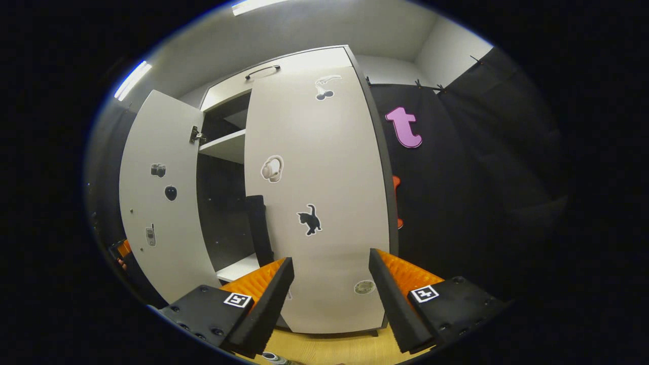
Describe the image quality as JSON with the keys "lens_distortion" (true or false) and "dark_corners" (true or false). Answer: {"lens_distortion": true, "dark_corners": true}
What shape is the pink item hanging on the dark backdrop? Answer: It is shaped like a lowercase letter t.
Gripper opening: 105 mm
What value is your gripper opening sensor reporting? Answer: My gripper opening reads 105 mm.
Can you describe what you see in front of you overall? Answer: A tall, pale cabinet decorated with stickers stands in front of me, with its left door open to show shelves inside. Dark fabric hangs to the right, and the floor at the bottom looks like light wood. My two gripper fingers, with orange and black parts, reach in from the lower edge.
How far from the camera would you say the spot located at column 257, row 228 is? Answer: 0.243 m
